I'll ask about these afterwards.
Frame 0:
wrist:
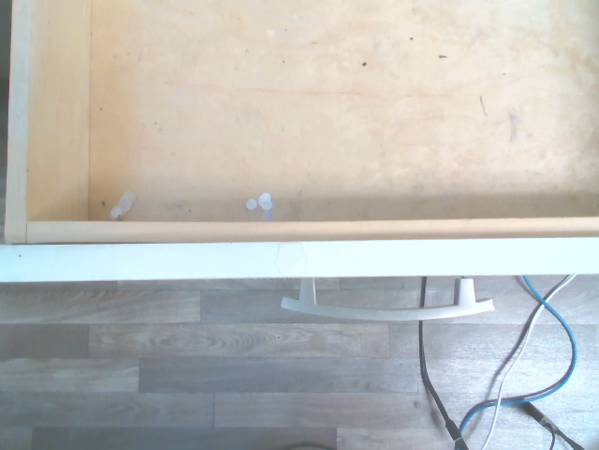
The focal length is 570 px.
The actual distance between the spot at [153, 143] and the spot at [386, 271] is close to 20.9 centimetres.
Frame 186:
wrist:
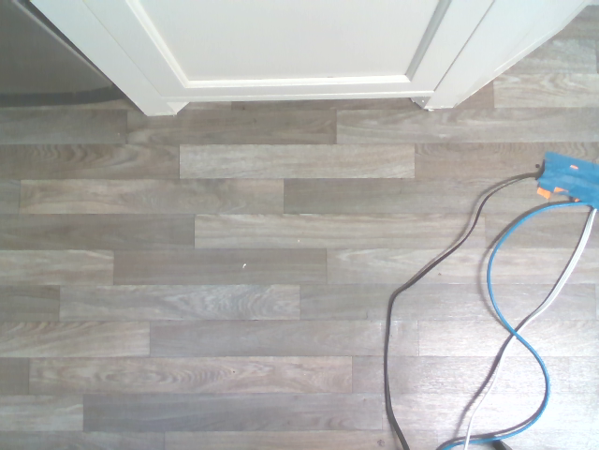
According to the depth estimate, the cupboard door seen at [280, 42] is 79.3 centimetres from the camera.
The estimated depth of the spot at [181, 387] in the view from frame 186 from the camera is 103.5 centimetres.
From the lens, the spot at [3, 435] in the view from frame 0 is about 111.1 centimetres away.
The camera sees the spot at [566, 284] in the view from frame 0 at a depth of 110.8 centimetres.
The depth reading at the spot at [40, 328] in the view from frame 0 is 112.4 centimetres.
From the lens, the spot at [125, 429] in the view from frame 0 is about 110.3 centimetres away.
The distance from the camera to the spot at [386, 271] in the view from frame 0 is 31.1 centimetres.
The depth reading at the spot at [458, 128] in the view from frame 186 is 106.8 centimetres.
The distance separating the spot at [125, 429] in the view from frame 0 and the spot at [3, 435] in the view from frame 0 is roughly 23.9 centimetres.
